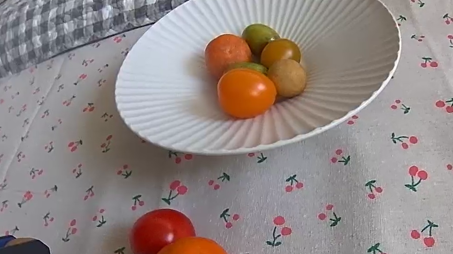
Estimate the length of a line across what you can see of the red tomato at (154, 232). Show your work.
Physical span ≈ 3.6 cm
Opposite edges: (130, 246), (185, 216)
Span in the image = sqrt((185 - 130)^2 + (246 - 216)^2) = 63 px
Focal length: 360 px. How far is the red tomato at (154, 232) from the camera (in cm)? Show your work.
Distance from the camera = focal length * physical span / span in the image = 360 * 3.6 / 63 = 20.6 cm
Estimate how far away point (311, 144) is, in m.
0.226
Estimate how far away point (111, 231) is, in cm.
24.2
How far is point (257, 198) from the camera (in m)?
0.217
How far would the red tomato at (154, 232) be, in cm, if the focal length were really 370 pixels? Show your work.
Distance from the camera = focal length * physical span / span in the image = 370 * 3.6 / 63 = 21.1 cm
